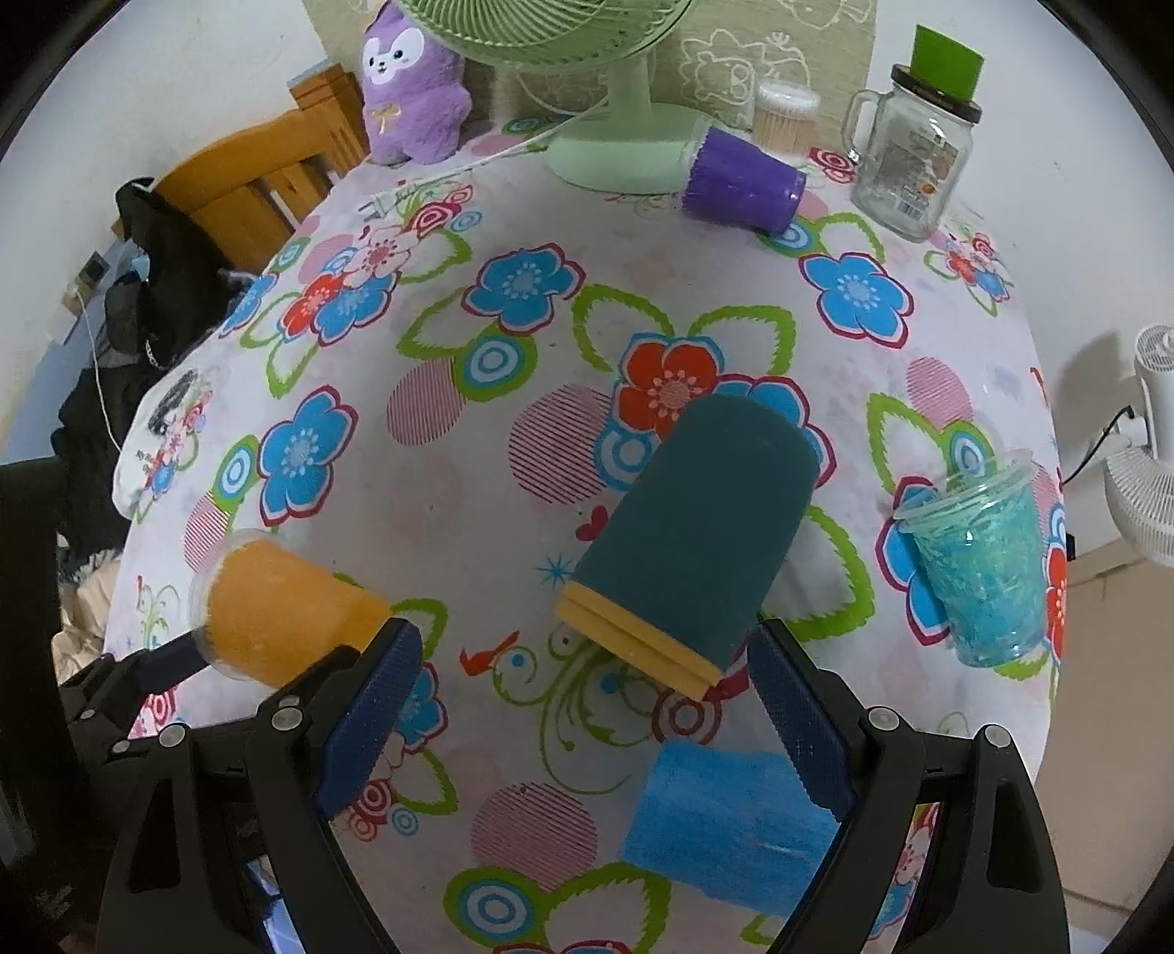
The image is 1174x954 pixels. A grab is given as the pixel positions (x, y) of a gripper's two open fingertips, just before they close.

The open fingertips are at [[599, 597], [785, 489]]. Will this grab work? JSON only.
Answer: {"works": false, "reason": "too_narrow"}

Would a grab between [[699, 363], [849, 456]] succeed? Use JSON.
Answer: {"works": false, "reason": "misses"}

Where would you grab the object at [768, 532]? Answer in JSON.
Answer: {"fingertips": [[605, 487], [792, 594]]}

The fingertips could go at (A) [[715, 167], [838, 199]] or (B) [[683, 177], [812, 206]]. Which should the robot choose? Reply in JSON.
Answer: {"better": "B", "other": "finger_hits_object"}

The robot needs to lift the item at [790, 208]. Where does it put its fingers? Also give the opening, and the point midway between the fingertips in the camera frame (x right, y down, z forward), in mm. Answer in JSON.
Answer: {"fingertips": [[681, 175], [812, 192]], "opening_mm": 90, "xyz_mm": [108, -211, 228]}

